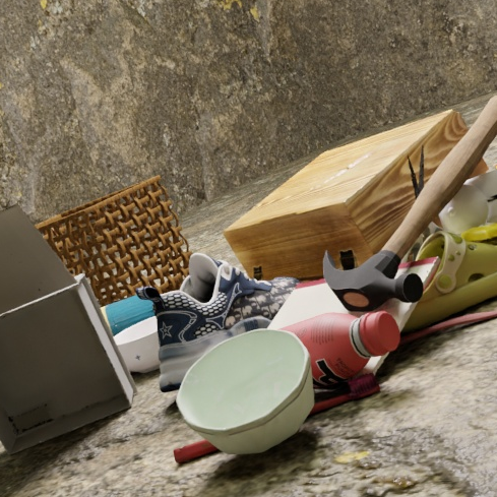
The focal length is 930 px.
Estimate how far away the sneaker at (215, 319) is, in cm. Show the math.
Edge pixels: (159, 377), (298, 280)
Actual span parallel to the image plane ≈ 19.5 cm
Span in pixels = √((298 - 159)² + (377 - 280)²) = 169 px
Depth = focal length × actual span / span in pixels = 930 × 19.5 / 169 = 107.3 cm
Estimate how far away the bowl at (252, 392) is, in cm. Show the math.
Edge pixels: (177, 391), (313, 391)
Actual span parallel to the image plane ≈ 11.4 cm
Span in pixels = 313 - 177 = 136 px
Depth = focal length × actual span / span in pixels = 930 × 11.4 / 136 = 78.0 cm
